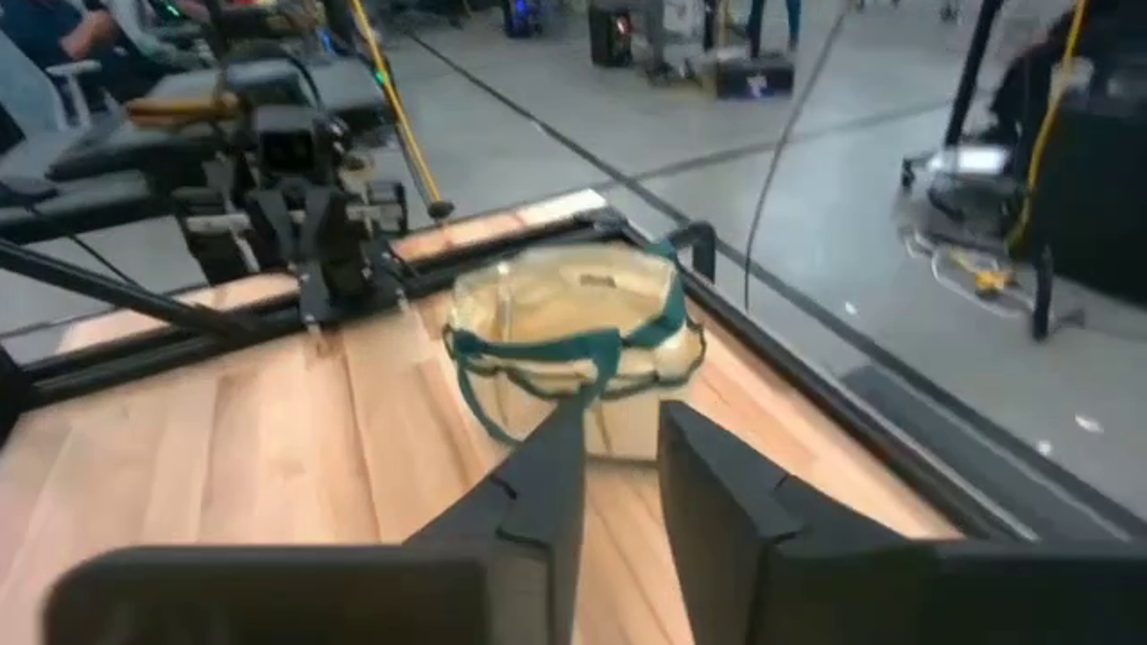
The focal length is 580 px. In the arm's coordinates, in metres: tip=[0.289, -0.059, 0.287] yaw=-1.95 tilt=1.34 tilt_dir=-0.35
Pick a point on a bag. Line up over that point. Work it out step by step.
Bag: at (592, 294)
Going straight down, the gripper lands: below the image
Gap right in the image: about -0.011 m
Gap up in the image: about 0.365 m
Image right, in the arm's axes = (cos(yaw), sin(yaw)) = (cos(-1.95), sin(-1.95)) = (-0.370, -0.929)
Image up, in the arm's axes = (-sin(yaw), cos(yaw)) = (0.929, -0.370)
Move = gap right * image right + gap up * image up = -0.011 * (-0.370, -0.929) + 0.365 * (0.929, -0.370) = (0.343, -0.125) m
Goal = tip + move = (0.289, -0.059) + (0.343, -0.125) = (0.632, -0.184) m
Length of the move = sqrt(0.343^2 + (-0.125)^2) = 0.365 m
Already lined up (within 0.02 m)? 0.365 >= 0.02, so no
